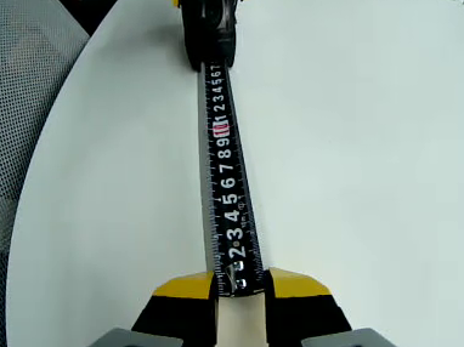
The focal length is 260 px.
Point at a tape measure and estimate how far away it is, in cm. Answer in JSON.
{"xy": [231, 217], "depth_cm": 13.2}
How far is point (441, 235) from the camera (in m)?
0.126
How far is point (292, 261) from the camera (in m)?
0.129
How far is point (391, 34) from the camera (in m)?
0.274
